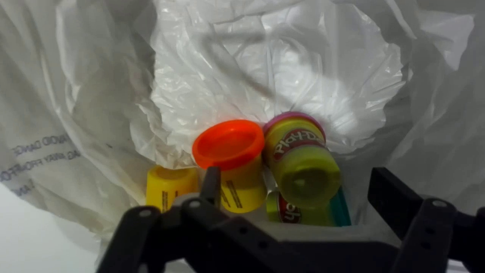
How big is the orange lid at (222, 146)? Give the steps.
Actual size ≈ 4.8 cm
Edges: (193, 156), (262, 133)
Apparent size = sqrt((262 - 193)^2 + (156 - 133)^2) = 73 px
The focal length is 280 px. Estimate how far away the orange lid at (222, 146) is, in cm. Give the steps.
Distance = focal length * actual size / apparent size = 280 * 4.8 / 73 = 18.4 cm
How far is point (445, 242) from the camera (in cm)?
8.6
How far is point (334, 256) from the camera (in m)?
0.088
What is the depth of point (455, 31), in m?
0.161
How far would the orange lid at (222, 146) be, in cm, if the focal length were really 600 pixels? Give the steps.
Distance = focal length * actual size / apparent size = 600 * 4.8 / 73 = 39.5 cm
